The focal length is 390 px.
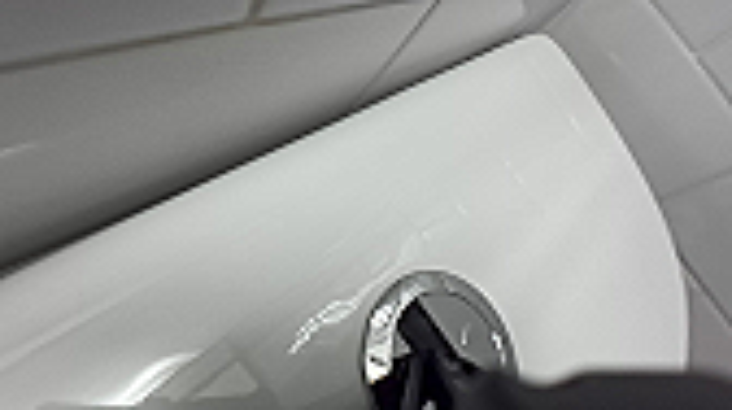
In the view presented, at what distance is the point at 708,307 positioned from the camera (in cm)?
29.0

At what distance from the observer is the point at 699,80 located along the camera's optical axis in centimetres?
24.0

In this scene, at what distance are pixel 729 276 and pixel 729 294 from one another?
0.047ft

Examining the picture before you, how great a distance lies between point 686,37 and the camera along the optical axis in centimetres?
23.7

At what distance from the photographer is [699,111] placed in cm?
24.6

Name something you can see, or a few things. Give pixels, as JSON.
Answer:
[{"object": "chrome flush button", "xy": [437, 324]}]

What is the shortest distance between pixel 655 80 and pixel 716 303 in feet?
0.560

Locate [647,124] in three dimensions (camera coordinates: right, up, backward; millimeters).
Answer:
(198, 63, -269)

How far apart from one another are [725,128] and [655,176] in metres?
0.048

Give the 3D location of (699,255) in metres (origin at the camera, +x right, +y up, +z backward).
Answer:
(0.245, -0.028, -0.280)

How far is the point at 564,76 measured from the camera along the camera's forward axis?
33.1 centimetres

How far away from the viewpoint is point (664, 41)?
0.803 ft

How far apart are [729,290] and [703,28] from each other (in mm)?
181

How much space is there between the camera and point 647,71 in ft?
0.848

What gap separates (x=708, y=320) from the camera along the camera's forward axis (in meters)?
0.294
